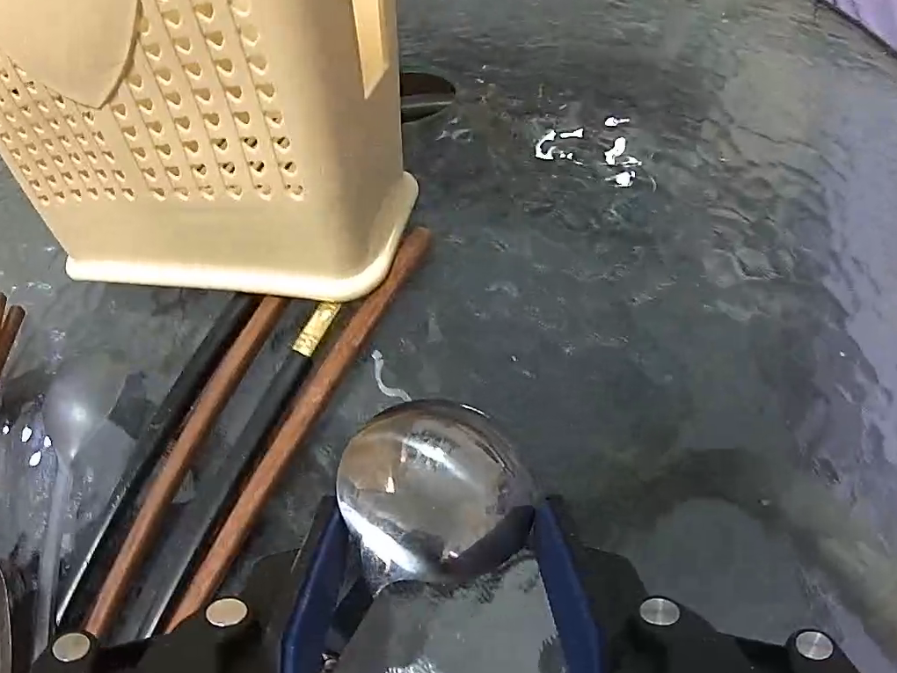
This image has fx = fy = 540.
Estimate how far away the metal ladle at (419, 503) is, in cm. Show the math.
True span ≈ 4.2 cm
Endpoints: (363, 547), (505, 438)
Span in the image = √((505 - 363)² + (547 - 438)²) = 179 px
Distance = focal length · true span / span in the image = 540 · 4.2 / 179 = 12.7 cm
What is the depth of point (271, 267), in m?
0.154
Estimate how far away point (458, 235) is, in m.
0.175
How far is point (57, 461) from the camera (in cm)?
14.6
